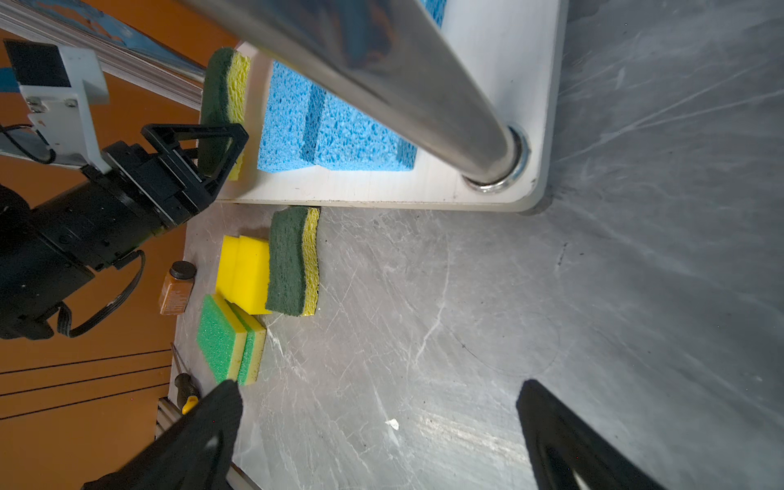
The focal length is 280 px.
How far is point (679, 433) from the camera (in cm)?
12.2
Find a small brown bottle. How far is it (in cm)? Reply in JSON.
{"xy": [178, 283], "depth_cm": 55.5}
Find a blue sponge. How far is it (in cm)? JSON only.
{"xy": [303, 113], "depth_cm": 21.1}
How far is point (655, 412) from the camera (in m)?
0.127
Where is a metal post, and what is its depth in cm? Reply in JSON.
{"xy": [371, 48], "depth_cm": 6.0}
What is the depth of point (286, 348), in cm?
33.0
